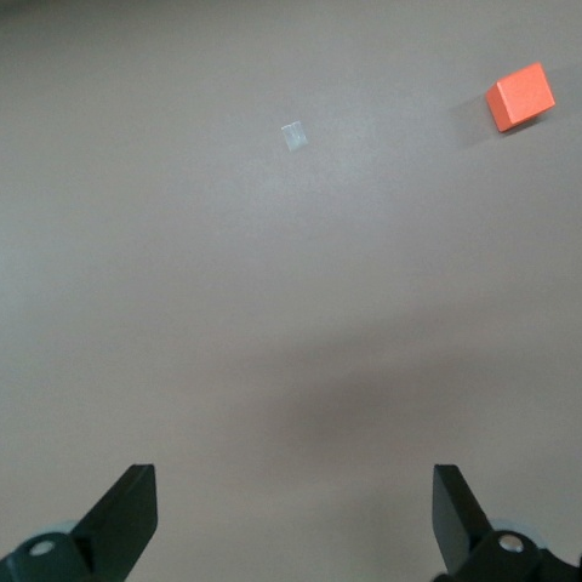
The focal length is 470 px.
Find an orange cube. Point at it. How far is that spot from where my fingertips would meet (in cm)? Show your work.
Where the fingertips would meet: at (296, 474), depth ≈ 16.4 cm
Orange cube: at (520, 96), depth ≈ 51.0 cm
Ahead = object depth - fingertip depth = 51.0 - 16.4 = 34.6 cm
Right of the fingertips ≈ 22.3 cm
Down from the fingertips ≈ -28.1 cm
Total distance = sqrt(ahead^2 + right^2 + down^2) = sqrt(34.6^2 + 22.3^2 + (-28.1)^2) = 49.8 cm
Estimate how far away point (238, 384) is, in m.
0.617
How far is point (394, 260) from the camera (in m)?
0.583
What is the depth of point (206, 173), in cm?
58.1
